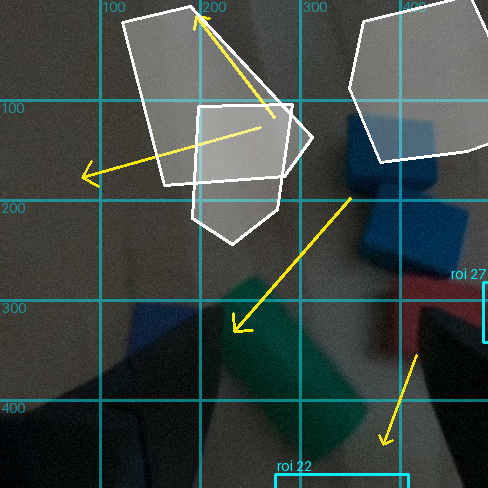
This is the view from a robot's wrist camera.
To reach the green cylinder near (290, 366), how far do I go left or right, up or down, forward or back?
Left: 0.8 cm, then down: 3.5 cm, then forward: 2.9 cm

